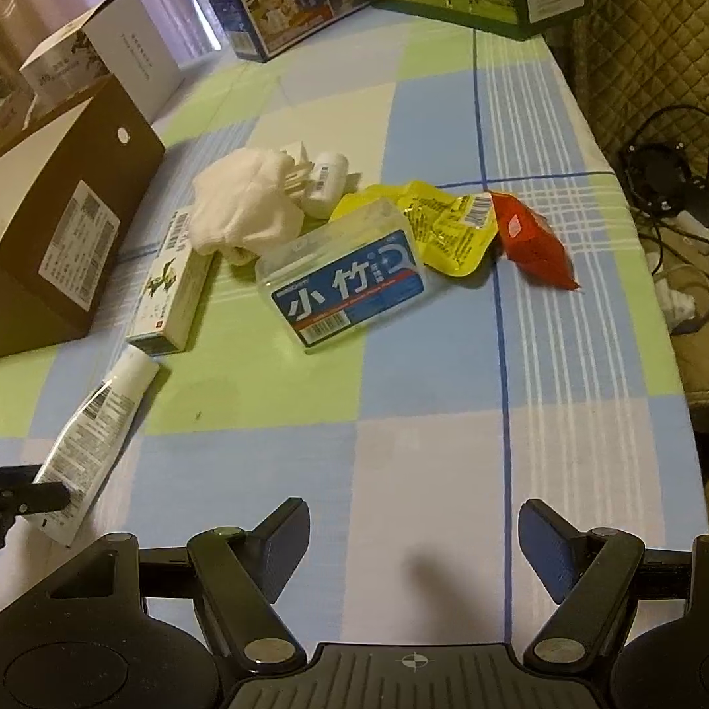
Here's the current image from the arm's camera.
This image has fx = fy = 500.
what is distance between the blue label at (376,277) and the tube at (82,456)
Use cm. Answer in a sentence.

The Euclidean distance from the blue label at (376,277) to the tube at (82,456) measures 21.9 cm.

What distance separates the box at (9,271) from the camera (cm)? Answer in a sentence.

The camera is separated from the box at (9,271) by 26.5 cm.

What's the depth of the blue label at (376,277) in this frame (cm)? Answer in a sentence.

The depth of the blue label at (376,277) is 26.0 cm.

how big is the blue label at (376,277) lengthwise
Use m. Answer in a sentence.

Taking its longest dimension, the blue label at (376,277) measures about 0.076 m.

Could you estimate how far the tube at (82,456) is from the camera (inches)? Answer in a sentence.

The tube at (82,456) has a depth from the camera of 10.5 in.

